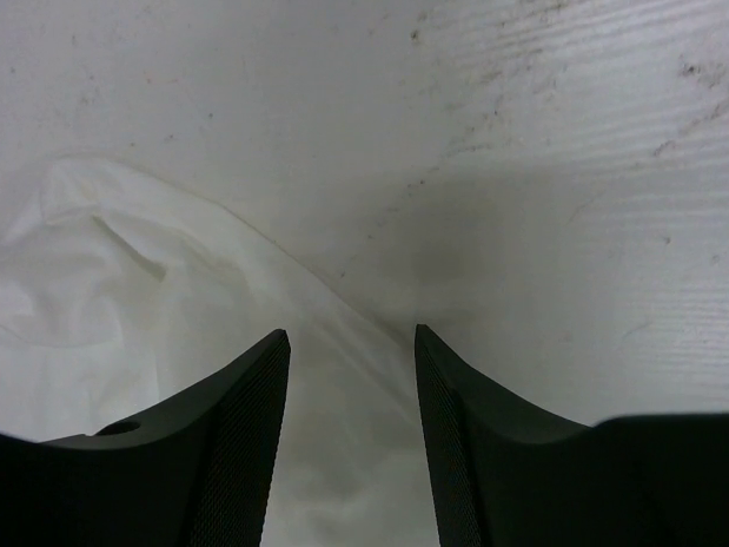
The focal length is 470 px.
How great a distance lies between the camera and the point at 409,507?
0.174m

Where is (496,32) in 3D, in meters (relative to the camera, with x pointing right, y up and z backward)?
(0.035, 0.063, -0.121)

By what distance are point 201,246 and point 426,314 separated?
8.8 centimetres

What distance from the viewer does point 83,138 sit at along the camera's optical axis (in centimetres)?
17.9

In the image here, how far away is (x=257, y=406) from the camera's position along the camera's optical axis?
107 mm

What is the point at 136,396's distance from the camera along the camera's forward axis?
0.212 meters

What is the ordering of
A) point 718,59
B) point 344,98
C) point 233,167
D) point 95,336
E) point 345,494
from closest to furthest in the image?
point 718,59, point 344,98, point 233,167, point 345,494, point 95,336

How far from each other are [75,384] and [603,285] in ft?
0.772

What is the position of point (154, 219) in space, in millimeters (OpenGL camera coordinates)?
(-81, 21, -178)

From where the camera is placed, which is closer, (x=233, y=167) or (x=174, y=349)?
(x=233, y=167)

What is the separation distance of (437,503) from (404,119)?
0.336 ft

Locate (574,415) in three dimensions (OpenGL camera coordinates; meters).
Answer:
(0.065, -0.044, -0.142)

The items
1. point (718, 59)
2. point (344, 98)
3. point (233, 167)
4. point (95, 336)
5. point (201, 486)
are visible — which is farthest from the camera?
point (95, 336)

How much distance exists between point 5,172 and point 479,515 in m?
0.232

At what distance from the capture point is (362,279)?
0.154m

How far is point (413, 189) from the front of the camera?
14.0 cm

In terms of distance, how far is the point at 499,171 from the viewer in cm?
13.0

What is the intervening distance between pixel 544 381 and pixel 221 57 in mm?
145

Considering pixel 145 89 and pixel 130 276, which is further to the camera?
pixel 130 276

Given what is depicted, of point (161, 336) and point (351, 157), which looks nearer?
point (351, 157)

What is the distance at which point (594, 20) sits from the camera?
11.3 centimetres

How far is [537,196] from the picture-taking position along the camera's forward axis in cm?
12.8

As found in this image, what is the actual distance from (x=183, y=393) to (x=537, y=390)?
0.105 m
